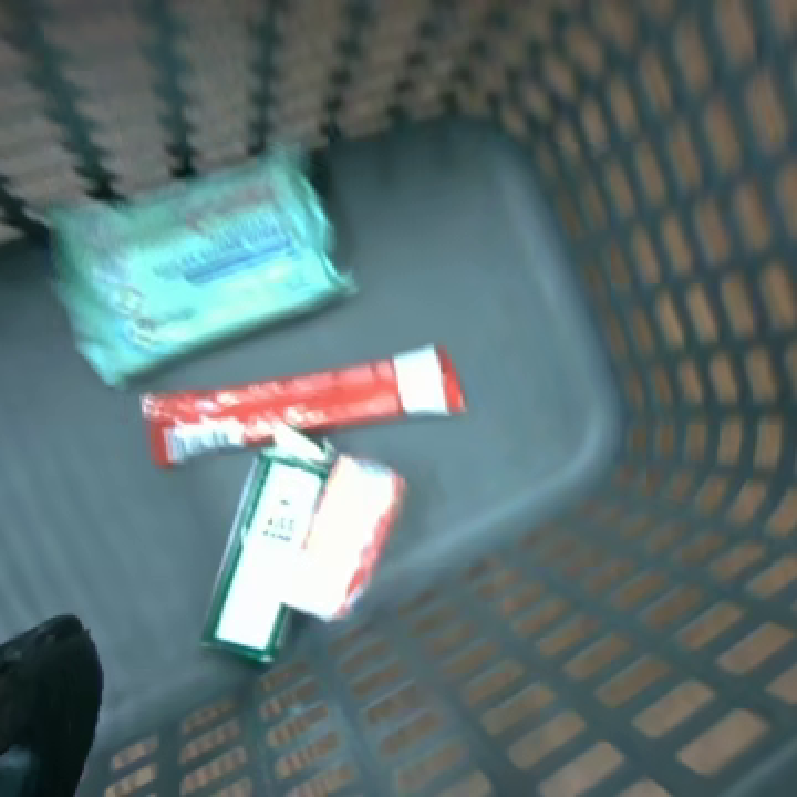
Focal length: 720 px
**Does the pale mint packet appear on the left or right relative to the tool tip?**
left

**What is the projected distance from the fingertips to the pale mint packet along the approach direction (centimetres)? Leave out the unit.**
24.1

